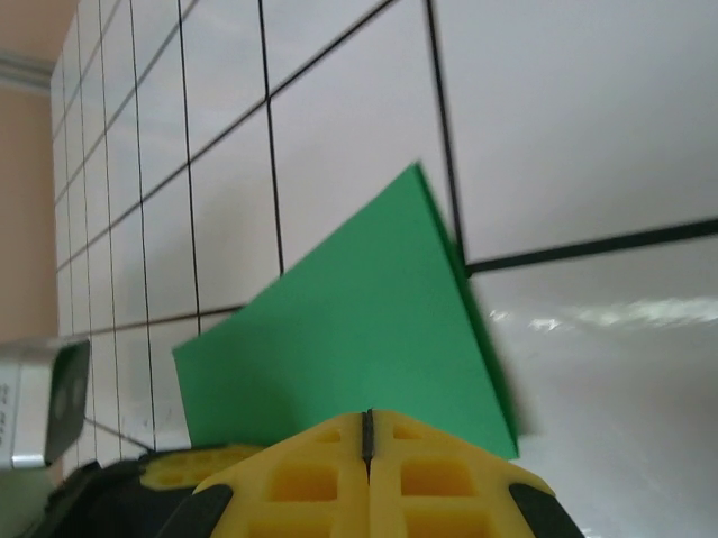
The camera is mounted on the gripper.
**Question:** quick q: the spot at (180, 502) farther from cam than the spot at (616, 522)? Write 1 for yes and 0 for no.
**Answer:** 1

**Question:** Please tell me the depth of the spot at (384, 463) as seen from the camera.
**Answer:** Approximately 6.9 centimetres

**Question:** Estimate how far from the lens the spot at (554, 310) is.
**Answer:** Approximately 11.6 centimetres

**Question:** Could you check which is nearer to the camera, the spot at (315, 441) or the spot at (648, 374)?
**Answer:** The spot at (315, 441)

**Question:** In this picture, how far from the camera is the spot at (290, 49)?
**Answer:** Approximately 20.5 centimetres

